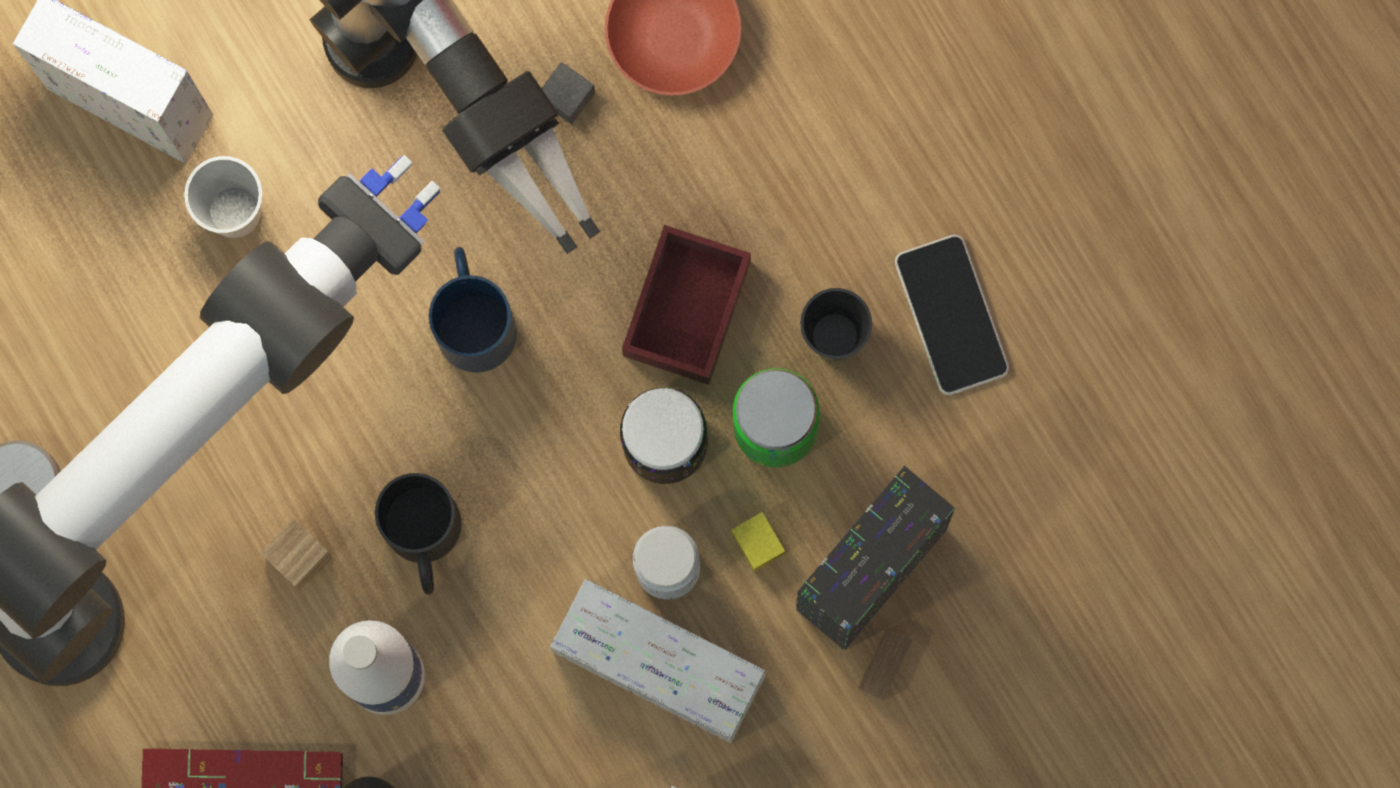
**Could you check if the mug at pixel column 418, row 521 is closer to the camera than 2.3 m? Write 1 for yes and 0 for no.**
0

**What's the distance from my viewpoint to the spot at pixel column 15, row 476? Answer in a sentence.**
It's about 4.57 m away.

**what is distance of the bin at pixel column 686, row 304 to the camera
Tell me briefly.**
Maybe 4.61 m.

